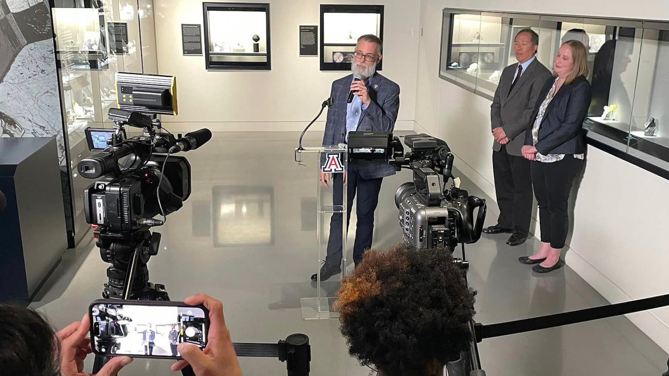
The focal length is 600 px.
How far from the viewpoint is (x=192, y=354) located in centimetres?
109

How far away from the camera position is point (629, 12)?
371 centimetres

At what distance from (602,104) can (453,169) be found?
3.17m

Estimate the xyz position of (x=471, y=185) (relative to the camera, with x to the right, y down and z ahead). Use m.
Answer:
(1.49, -0.02, 6.53)

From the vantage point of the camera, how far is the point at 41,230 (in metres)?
4.03

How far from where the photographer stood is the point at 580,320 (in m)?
2.01

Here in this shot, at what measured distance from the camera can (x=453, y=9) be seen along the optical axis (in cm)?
735

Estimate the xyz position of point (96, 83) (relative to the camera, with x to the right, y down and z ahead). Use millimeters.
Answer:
(-2160, -948, 5552)

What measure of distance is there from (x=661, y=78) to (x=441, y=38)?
4564 millimetres

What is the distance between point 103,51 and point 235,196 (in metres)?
1.88

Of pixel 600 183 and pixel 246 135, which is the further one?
pixel 246 135

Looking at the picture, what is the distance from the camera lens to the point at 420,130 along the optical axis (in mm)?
9291

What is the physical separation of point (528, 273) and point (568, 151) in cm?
91

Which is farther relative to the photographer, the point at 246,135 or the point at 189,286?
the point at 246,135

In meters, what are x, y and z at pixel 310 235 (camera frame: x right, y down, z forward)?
(-0.20, 0.40, 5.06)

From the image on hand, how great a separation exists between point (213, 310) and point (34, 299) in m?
3.12

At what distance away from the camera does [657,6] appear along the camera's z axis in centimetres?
344

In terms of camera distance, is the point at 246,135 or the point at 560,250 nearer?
the point at 560,250

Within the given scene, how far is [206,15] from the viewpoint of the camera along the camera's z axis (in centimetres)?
877

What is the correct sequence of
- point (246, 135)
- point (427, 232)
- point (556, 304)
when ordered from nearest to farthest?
point (427, 232)
point (556, 304)
point (246, 135)

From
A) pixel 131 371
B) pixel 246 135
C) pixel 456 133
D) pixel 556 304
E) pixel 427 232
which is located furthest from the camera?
pixel 246 135

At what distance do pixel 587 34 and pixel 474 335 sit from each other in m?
3.13

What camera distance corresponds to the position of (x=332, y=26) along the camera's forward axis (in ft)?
29.5
